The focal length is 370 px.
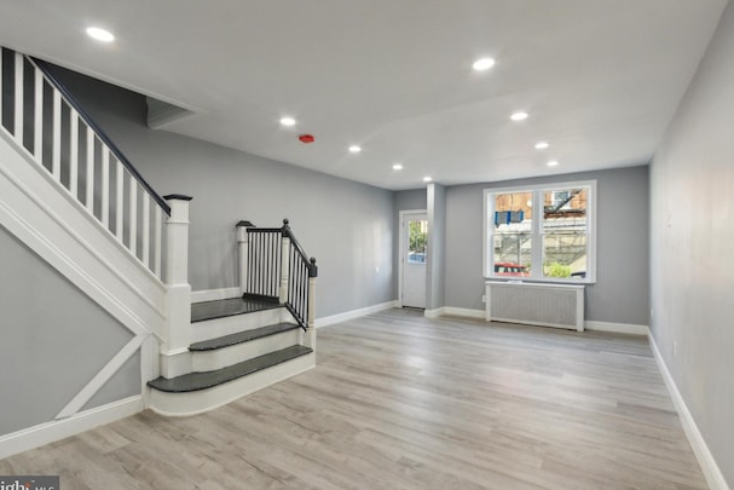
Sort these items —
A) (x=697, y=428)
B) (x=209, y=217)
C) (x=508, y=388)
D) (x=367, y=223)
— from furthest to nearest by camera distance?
(x=367, y=223) → (x=209, y=217) → (x=508, y=388) → (x=697, y=428)

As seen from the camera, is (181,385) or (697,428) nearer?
(697,428)

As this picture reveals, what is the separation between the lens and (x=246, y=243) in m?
4.72

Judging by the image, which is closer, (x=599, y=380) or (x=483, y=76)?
(x=483, y=76)

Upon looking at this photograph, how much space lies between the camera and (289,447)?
8.20 feet

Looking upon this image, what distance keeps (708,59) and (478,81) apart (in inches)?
54.2

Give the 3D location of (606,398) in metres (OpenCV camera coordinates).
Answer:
(2.16, 1.38, 3.35)

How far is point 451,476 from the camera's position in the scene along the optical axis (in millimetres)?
2200

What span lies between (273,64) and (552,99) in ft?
7.49

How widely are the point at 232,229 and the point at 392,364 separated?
2587mm

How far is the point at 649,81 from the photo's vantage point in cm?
281

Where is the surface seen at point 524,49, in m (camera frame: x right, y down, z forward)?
(0.99, -1.24, 2.34)

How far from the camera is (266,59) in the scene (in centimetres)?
254

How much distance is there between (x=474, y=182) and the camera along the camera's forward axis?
23.3 feet

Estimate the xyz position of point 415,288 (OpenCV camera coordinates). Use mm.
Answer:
(1039, 939, 7987)

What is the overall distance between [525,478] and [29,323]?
333cm

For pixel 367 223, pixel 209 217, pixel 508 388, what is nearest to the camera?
pixel 508 388

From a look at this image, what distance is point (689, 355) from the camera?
2.74 metres

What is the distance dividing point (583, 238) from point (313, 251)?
179 inches

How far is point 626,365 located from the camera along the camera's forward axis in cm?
424

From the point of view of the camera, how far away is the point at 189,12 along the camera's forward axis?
6.64 feet

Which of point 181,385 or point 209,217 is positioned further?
point 209,217

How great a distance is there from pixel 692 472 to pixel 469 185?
5675 millimetres
